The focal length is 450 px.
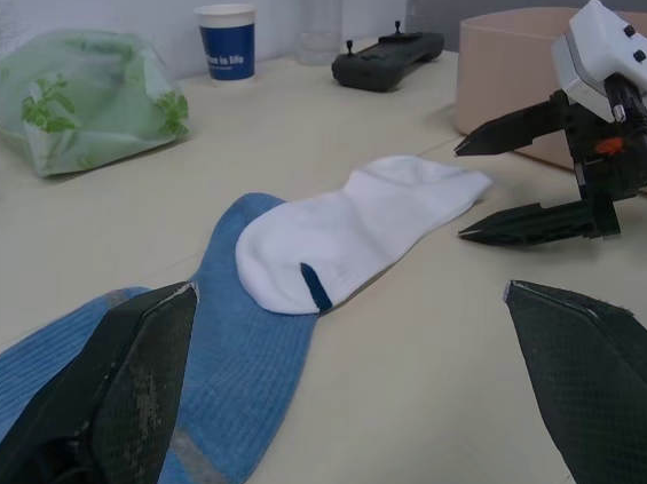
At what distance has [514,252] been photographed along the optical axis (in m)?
0.276

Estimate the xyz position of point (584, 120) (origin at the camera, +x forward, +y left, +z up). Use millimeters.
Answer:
(254, -146, 68)

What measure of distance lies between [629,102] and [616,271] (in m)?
0.098

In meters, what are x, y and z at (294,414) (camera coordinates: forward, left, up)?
(0.184, 0.012, -0.071)

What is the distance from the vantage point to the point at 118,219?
1.053ft

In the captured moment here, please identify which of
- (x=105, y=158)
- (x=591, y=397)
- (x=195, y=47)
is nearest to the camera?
(x=591, y=397)

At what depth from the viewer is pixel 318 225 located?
288 millimetres

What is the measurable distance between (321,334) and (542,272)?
133 mm

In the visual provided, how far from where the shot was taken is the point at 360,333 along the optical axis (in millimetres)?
224

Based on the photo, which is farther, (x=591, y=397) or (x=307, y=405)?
(x=307, y=405)

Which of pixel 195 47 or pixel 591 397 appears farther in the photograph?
pixel 195 47

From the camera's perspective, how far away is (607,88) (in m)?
0.217

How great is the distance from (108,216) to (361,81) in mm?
374

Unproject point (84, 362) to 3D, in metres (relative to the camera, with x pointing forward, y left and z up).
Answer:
(0.064, 0.035, -0.017)

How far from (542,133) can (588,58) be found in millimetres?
91

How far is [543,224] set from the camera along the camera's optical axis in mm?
267

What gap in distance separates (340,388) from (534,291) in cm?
12.3

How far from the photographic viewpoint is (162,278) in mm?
261

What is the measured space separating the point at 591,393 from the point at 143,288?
0.742 feet

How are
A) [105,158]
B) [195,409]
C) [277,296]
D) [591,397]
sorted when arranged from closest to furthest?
[591,397] < [195,409] < [277,296] < [105,158]

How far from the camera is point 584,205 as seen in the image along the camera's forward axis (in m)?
0.254

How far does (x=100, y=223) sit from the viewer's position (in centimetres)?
31.5

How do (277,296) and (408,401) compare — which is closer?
(408,401)
